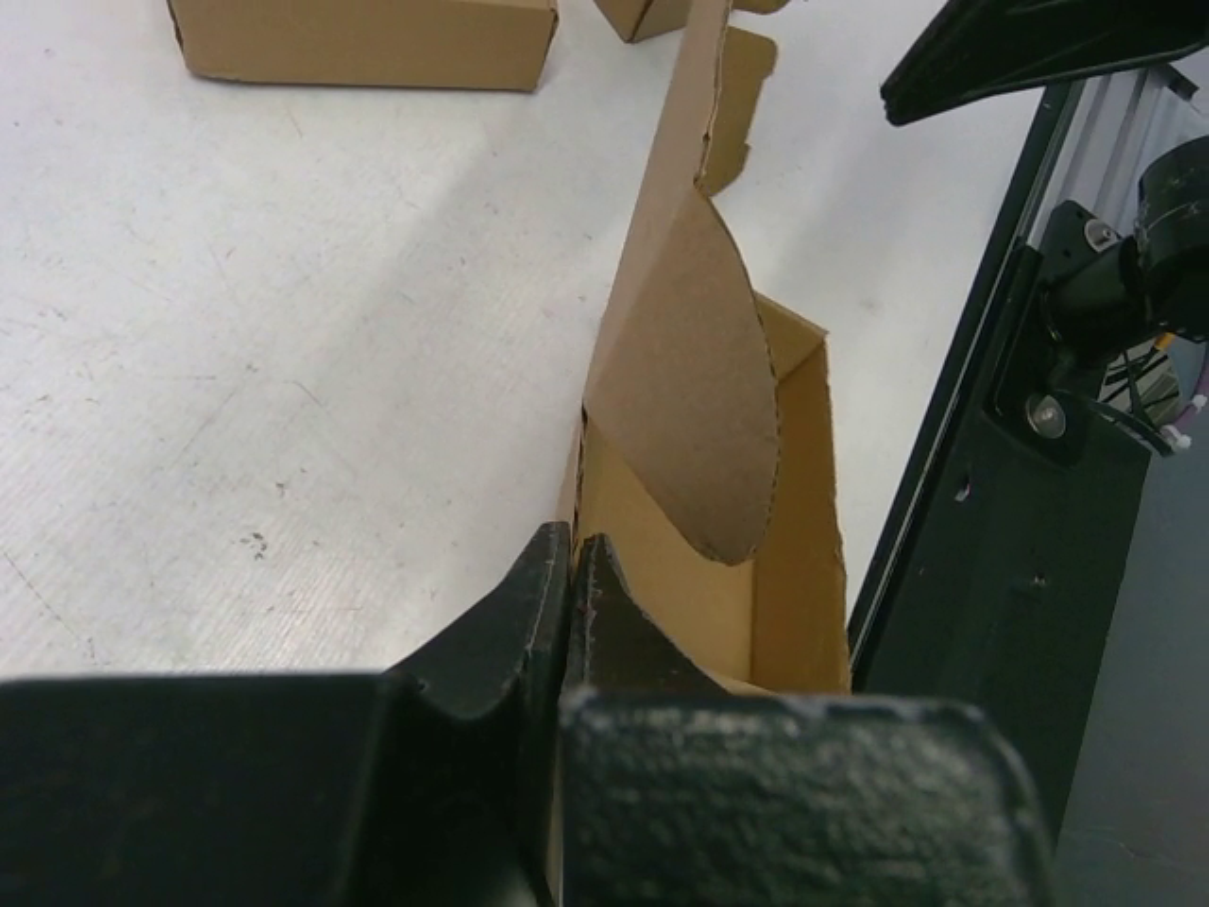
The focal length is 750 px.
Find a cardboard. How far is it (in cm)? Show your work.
Location: (288, 42)
Edge pixels: (182, 45), (548, 45)
Size in pixels = 548 - 182 = 366 px
Physical size ≈ 17.7 cm
Depth = focal length × physical size / size in pixels = 750 × 17.7 / 366 = 36.3 cm
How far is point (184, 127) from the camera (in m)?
0.357
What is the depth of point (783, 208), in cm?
45.0
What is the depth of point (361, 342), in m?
0.352
